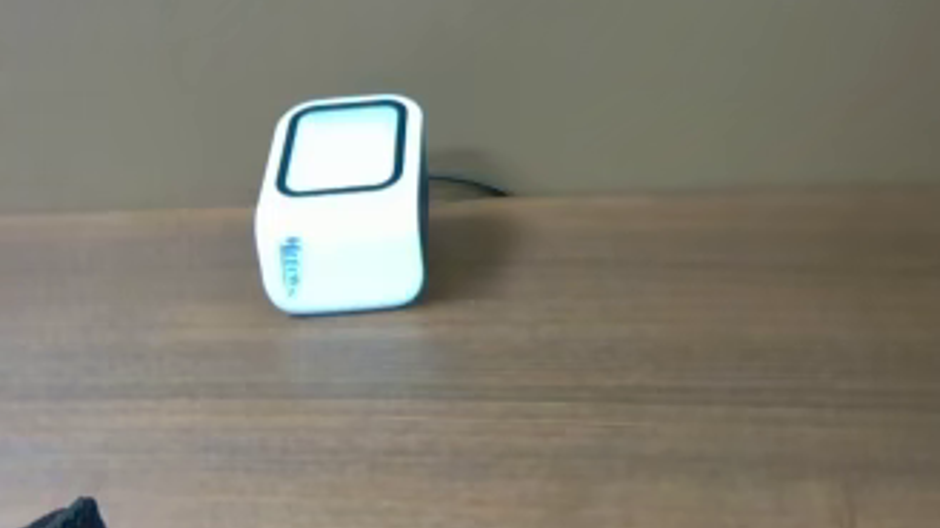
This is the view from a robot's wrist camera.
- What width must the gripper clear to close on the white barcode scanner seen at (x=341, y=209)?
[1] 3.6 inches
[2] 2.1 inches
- 1
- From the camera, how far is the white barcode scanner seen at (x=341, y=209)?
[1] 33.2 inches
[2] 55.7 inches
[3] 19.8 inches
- 3
